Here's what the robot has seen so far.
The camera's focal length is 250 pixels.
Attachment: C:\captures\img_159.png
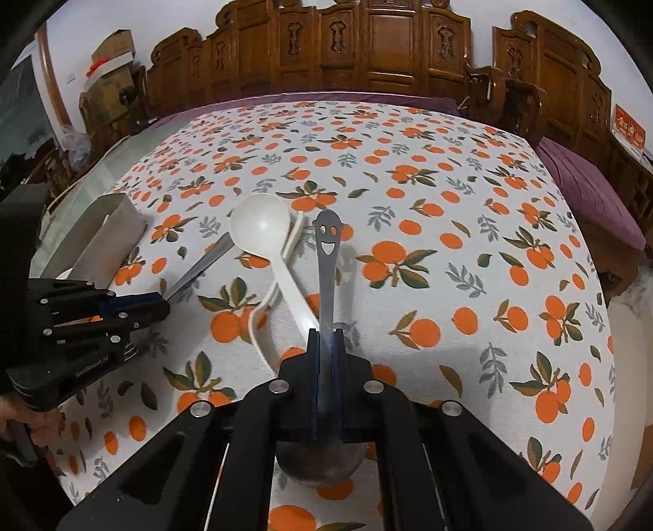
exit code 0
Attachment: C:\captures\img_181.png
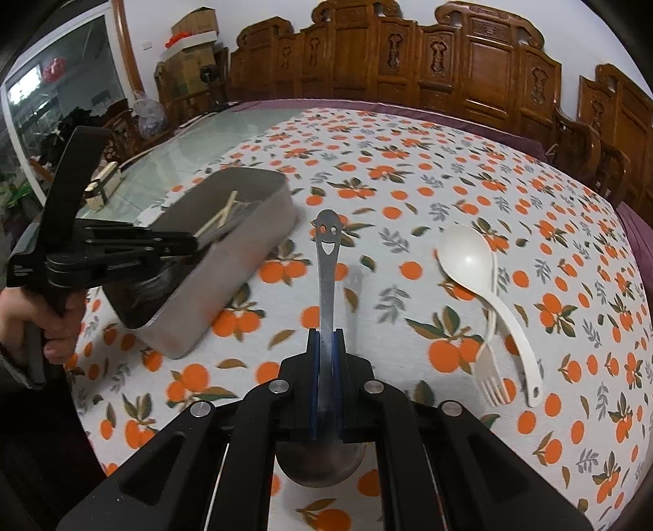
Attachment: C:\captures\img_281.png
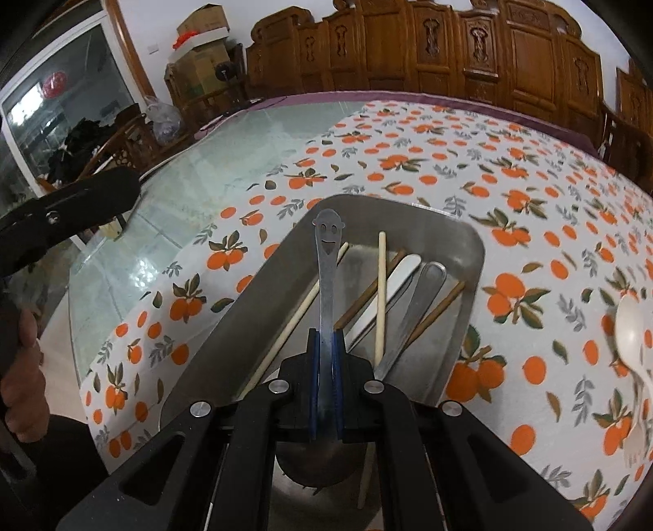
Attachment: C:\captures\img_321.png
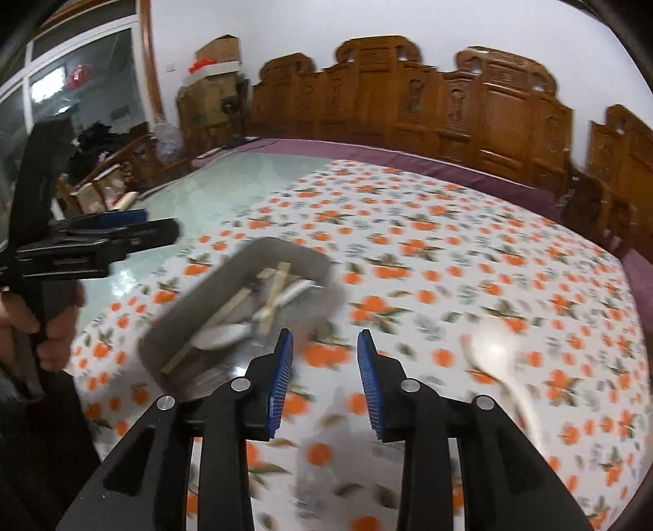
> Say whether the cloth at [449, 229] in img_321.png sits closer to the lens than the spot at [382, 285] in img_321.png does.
no
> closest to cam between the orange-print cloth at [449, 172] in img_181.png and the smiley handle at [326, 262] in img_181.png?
the smiley handle
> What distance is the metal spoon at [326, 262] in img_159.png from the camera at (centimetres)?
14.5 centimeters
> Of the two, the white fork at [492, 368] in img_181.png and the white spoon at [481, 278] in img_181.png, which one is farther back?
the white spoon
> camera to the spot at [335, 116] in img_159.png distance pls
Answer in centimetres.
40.2 centimeters
